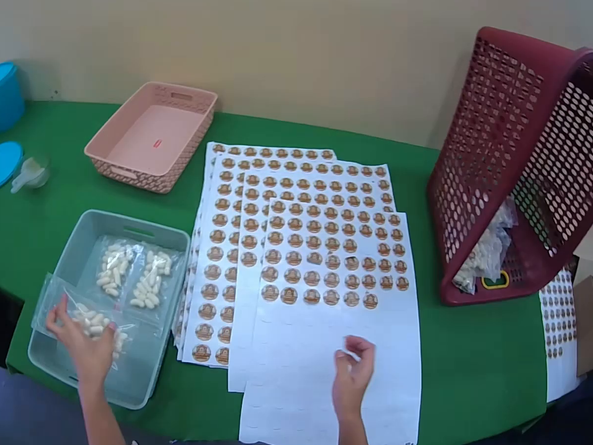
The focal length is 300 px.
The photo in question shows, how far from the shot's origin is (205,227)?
58.9 centimetres

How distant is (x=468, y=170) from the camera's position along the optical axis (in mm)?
508

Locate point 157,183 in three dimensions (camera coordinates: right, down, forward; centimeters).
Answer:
(-28.6, -7.7, 57.3)

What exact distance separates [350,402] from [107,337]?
33.6cm

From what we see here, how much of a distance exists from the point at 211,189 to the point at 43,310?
425 millimetres

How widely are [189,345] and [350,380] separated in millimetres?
271

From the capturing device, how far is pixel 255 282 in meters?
0.552

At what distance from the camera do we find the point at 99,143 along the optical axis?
0.569 meters

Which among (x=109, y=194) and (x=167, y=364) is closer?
(x=167, y=364)

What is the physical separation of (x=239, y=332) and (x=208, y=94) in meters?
0.595

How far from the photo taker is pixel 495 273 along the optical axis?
23.87 inches

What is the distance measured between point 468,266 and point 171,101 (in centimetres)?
86.9

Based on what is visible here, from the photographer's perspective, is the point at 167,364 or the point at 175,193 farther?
the point at 175,193

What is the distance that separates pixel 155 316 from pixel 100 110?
59.1cm

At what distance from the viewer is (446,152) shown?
0.618m

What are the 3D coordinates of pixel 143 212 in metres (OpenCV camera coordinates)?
(-0.325, -0.016, 0.588)

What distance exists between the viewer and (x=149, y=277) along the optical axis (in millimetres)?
499

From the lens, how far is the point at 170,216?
0.589m

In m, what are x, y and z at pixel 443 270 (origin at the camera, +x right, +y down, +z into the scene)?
(0.309, 0.106, 0.573)

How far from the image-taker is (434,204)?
2.226ft
